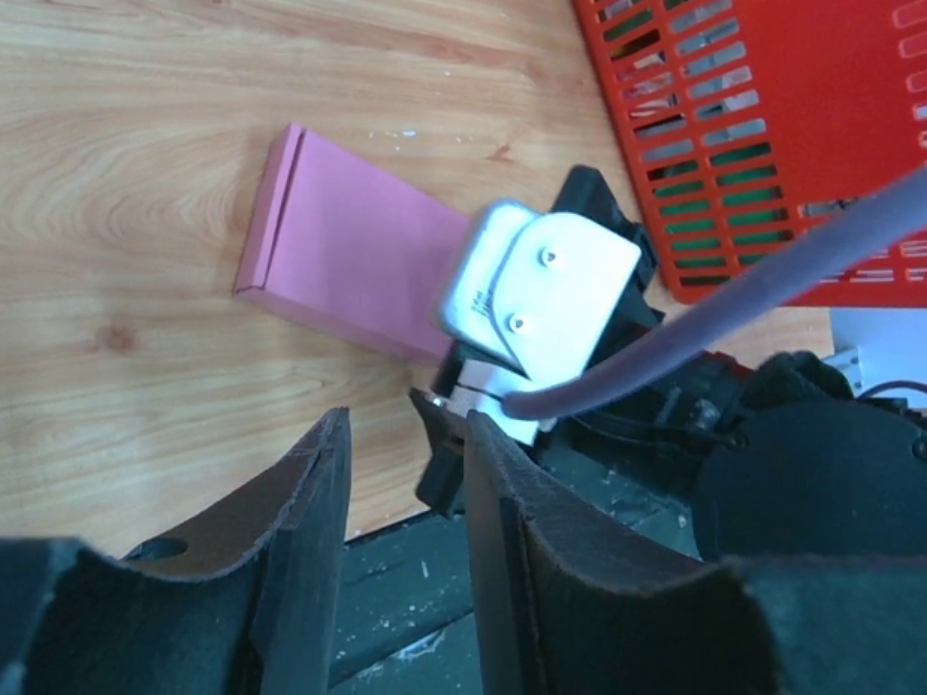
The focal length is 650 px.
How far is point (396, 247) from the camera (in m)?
0.327
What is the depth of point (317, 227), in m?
0.300
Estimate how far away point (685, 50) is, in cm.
42.0
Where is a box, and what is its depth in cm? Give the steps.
Location: (355, 239)
Edges: (329, 332), (386, 173)
Span in the image = √((386 - 329)² + (332 - 173)²) = 169 px
Physical span ≈ 8.5 cm
Distance from the camera = focal length · physical span / span in the image = 650 · 8.5 / 169 = 32.7 cm
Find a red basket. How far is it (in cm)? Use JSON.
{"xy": [794, 85], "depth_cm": 37.8}
